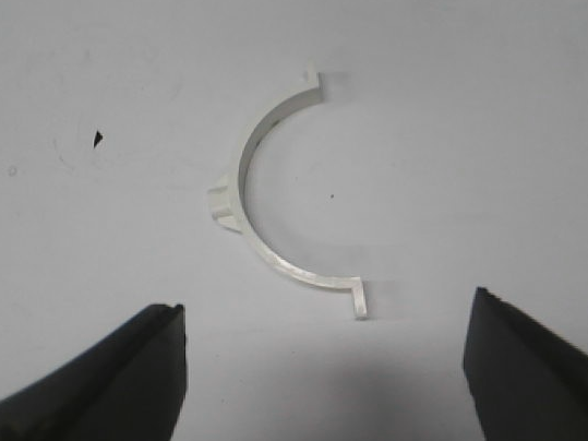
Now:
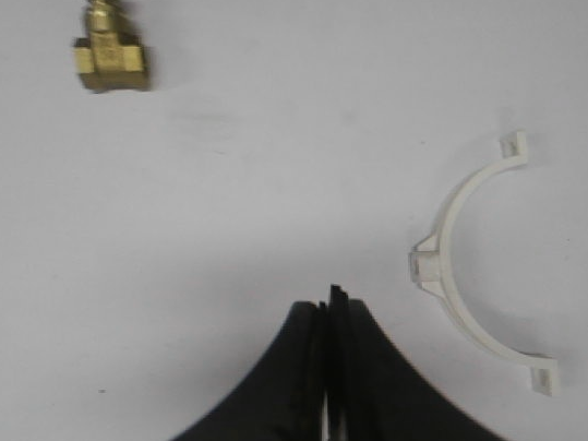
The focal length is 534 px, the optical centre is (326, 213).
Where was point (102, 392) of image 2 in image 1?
[335, 195]
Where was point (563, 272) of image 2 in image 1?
out of view
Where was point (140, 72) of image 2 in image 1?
out of view
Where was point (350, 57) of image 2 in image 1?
out of view
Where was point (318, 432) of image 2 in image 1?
on the gripper
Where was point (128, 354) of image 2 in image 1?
[359, 165]
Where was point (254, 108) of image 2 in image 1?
out of view
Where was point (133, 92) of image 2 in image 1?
out of view
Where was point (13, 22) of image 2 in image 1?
out of view
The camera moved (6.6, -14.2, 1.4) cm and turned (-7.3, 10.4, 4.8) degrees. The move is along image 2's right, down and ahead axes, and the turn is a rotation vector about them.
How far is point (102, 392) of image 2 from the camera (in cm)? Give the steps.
In image 1: (335, 195)
Lens distortion: small
Corrected for the turn = (335, 195) rotated by (7.3, -10.4, -4.8) degrees = (232, 129)
Shift in y = 129 - 392 = -263 px
Pixels from centre = 129 - 213 = -84 px
Depth = (focal length · move down - pixels from centre · move ahead) / shift = (534 · (-14.2) - (-84) · 1.4) / (-263) = (-7582.8 - (-117.6)) / (-263) = -7465.2 / (-263) = 28.4 cm
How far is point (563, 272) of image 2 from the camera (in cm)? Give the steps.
In image 1: out of view, so can't triangulate
Depth by eye ≈ 32.7 cm
